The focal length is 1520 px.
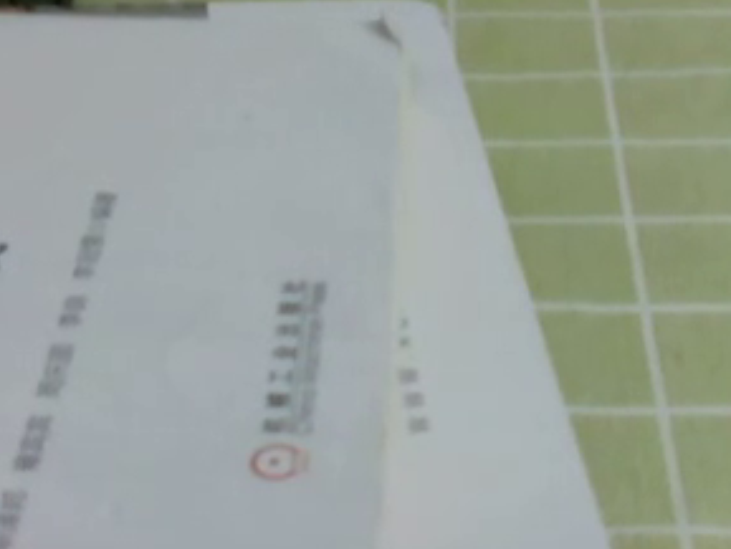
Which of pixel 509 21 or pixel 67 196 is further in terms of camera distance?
pixel 509 21

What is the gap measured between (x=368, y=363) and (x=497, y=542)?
28 millimetres

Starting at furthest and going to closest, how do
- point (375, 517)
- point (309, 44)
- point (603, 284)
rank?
point (603, 284) → point (309, 44) → point (375, 517)

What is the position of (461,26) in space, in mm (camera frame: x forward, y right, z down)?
(478, 29, -76)

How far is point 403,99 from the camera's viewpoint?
245mm

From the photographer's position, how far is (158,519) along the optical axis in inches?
6.74

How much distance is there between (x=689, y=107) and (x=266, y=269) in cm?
26.1

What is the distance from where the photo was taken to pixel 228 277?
20.6cm

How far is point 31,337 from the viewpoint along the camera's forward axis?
19.6 centimetres

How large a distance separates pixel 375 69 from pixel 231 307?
2.57 inches

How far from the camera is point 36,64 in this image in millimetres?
250

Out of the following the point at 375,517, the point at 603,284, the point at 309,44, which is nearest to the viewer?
the point at 375,517

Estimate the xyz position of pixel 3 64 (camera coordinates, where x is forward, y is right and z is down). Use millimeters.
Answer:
(250, -58, -34)

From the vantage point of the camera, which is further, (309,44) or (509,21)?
(509,21)

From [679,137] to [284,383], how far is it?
0.264 metres

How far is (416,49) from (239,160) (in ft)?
0.182

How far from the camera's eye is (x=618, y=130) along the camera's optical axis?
43.3 centimetres

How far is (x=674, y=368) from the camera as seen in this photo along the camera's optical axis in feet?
1.170

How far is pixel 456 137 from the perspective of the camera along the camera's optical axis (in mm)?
255

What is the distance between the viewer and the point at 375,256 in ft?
0.690

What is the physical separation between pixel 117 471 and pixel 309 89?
0.089m

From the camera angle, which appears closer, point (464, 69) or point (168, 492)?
point (168, 492)

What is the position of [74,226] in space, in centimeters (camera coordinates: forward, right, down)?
(21.5, -4.1, -0.7)
